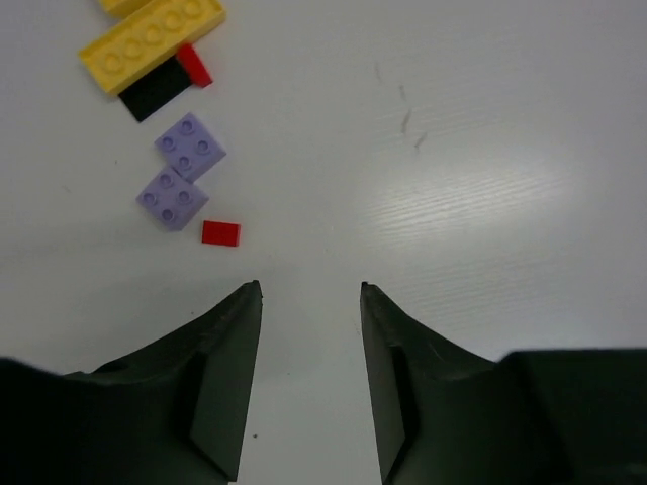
(1) Along the viewing direction, how far away is point 213,462? A rough figure will do.
Solution: 87 mm
(2) Measure how far point 523,342 and point 295,389 are from each other. A rough figure will do.
Solution: 169 mm
(3) What is the distance between the camera and point 517,168? A rough figure will do.
Solution: 282 mm
(4) Distance of point 63,166 relative to point 213,462? A rough figure will do.
Solution: 263 mm
(5) Quick one: depth of point 295,389? A rough figure will do.
Solution: 284 mm
(6) please estimate depth for point 63,166
A rough figure will do.
Solution: 271 mm
